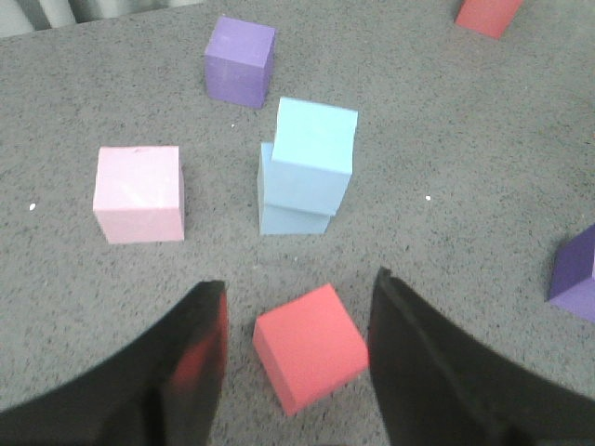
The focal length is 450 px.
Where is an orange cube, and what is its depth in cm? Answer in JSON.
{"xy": [310, 347], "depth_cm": 30.6}
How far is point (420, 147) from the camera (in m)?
0.493
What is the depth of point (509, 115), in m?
0.536
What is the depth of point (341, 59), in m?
0.549
